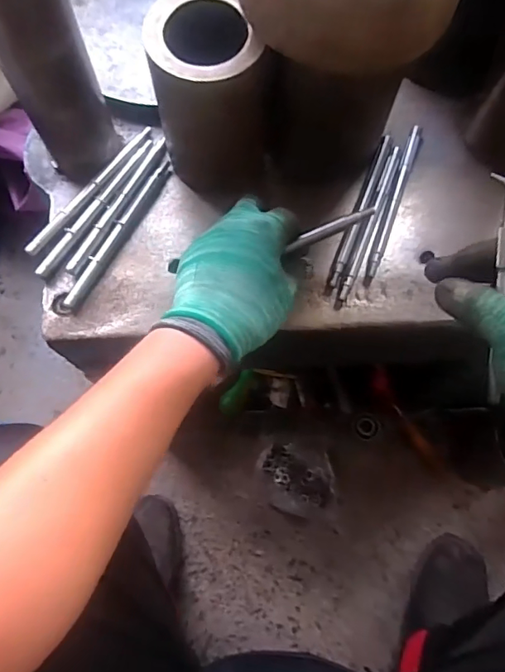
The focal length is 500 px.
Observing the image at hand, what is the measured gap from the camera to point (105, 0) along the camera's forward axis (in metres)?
0.516

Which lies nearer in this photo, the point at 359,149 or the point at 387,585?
the point at 359,149

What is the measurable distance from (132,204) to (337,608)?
66.4 centimetres

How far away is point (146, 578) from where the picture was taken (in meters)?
0.427

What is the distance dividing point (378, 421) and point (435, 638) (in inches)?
12.17

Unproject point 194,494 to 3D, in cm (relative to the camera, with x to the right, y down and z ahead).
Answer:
(-9.5, 25.9, 80.9)

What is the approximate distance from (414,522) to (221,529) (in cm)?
30.9

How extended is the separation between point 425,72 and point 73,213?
0.372 meters

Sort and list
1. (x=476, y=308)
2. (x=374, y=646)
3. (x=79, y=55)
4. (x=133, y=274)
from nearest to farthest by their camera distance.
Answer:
(x=476, y=308)
(x=79, y=55)
(x=133, y=274)
(x=374, y=646)

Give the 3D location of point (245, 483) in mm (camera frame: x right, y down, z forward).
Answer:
(-12, 239, 806)

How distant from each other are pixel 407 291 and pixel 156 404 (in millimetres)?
247

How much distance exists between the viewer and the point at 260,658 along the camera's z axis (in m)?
0.417

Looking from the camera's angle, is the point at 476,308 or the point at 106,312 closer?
the point at 476,308

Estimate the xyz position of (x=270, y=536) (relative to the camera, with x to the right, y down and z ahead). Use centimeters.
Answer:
(2.8, 31.7, 78.7)

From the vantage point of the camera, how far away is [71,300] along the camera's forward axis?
0.429 meters

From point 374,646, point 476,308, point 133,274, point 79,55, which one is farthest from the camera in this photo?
point 374,646

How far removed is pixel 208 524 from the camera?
79.5 cm

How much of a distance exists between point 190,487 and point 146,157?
53.4 centimetres

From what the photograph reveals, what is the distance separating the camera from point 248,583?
0.772 m

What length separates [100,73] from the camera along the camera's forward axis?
0.488 metres

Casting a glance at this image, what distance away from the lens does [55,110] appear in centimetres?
38.9

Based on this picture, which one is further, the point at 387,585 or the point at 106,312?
the point at 387,585

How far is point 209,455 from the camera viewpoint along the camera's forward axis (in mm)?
824
